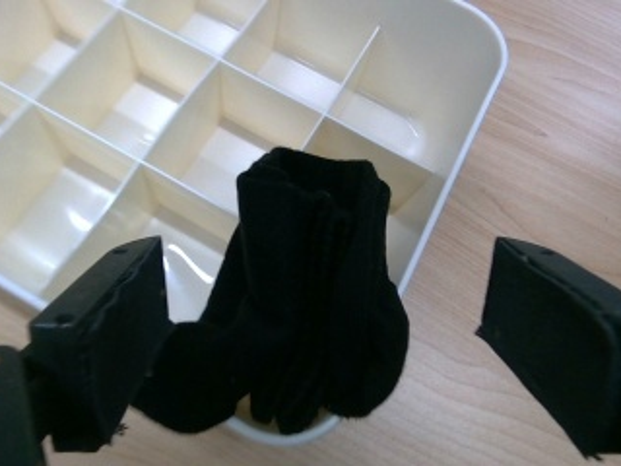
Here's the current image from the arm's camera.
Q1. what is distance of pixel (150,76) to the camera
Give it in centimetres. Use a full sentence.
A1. Measured from the camera, pixel (150,76) is 24.1 centimetres away.

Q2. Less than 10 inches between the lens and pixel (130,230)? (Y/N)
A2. Y.

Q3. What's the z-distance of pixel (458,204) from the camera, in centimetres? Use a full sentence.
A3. Pixel (458,204) lies at roughly 24.6 centimetres from the camera.

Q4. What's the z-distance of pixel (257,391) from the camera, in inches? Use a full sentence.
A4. The depth of pixel (257,391) is 4.9 inches.

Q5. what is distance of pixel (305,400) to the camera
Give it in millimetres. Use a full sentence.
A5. Measured from the camera, pixel (305,400) is 123 millimetres away.

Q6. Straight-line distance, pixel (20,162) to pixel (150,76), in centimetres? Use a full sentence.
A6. Pixel (150,76) lies at a distance from pixel (20,162) of about 8.9 centimetres.

